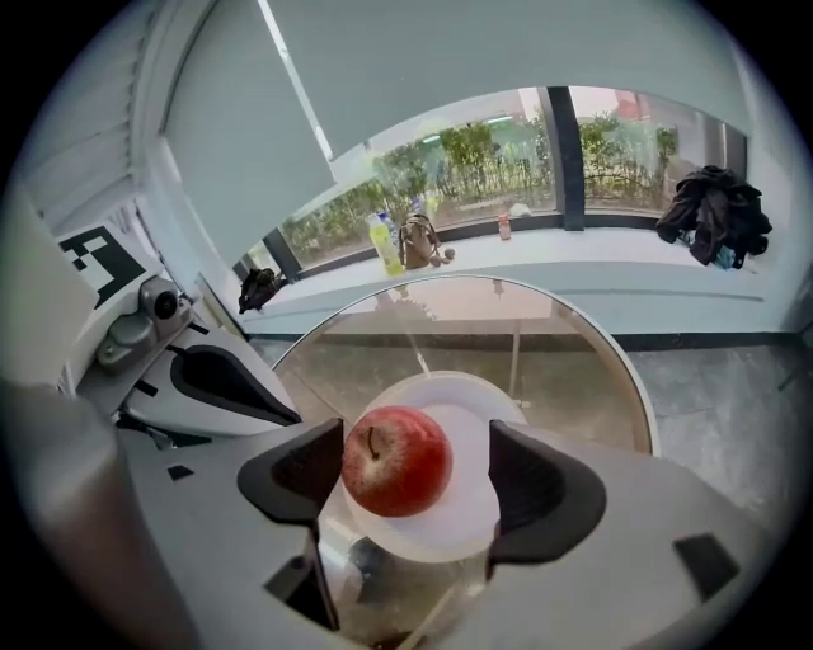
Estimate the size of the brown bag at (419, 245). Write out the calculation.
True size ≈ 19.9 cm
Opposite edges: (419, 213), (419, 267)
Apparent size = 267 - 213 = 54 px
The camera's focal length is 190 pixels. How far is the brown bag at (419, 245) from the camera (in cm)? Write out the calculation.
Depth = focal length · true size / apparent size = 190 · 19.9 / 54 = 70.0 cm
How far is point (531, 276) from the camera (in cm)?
51.1
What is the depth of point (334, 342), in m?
0.441
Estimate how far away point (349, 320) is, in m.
0.469
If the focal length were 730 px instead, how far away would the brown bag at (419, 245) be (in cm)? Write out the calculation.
Depth = focal length · true size / apparent size = 730 · 19.9 / 54 = 269.0 cm
